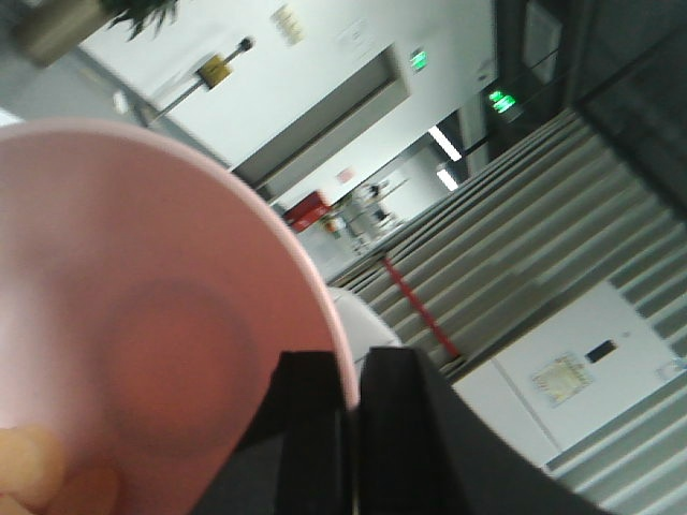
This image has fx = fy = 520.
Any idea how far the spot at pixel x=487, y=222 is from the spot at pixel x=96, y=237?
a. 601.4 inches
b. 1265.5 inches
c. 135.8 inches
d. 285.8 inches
c
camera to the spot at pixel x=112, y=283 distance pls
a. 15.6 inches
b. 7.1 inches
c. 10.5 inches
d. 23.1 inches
b
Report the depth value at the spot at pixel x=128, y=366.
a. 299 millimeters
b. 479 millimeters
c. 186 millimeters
c
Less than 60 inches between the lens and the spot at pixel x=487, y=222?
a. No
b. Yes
a
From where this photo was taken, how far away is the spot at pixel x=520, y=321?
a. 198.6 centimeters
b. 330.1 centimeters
b
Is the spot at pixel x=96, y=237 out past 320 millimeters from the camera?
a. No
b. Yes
a
